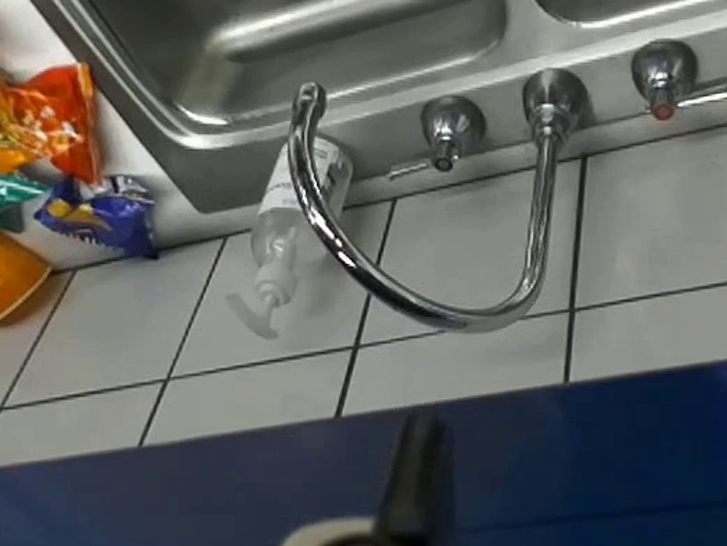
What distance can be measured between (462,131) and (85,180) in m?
0.378

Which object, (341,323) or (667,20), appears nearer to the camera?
(667,20)

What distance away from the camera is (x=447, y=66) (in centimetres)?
94.7

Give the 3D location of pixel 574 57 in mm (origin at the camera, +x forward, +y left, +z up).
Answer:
(895, -187, 190)

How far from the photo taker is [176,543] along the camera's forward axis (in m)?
0.349

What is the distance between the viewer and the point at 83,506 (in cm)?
38.5

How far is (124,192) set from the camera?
1077 millimetres

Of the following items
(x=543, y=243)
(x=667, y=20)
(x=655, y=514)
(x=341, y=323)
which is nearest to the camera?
(x=655, y=514)

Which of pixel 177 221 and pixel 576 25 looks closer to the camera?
pixel 576 25

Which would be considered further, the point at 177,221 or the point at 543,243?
the point at 177,221

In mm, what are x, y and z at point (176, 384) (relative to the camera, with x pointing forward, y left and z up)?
(1002, 173, -107)

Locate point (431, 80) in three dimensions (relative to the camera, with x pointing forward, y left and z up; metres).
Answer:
(0.954, -0.065, 0.177)

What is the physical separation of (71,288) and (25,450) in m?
0.235

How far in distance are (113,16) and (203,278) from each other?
0.888 ft

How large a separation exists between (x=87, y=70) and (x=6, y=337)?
34.1 cm

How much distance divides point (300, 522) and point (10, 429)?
2.650ft

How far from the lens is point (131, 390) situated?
1027 millimetres

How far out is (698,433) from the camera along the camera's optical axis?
11.18 inches

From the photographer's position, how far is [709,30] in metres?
0.842

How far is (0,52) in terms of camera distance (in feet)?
3.378

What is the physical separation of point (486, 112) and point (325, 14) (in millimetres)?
204

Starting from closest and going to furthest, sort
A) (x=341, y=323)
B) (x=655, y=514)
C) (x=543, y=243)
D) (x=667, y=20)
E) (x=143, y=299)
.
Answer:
(x=655, y=514) < (x=543, y=243) < (x=667, y=20) < (x=341, y=323) < (x=143, y=299)

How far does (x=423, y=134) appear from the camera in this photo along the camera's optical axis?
989 millimetres
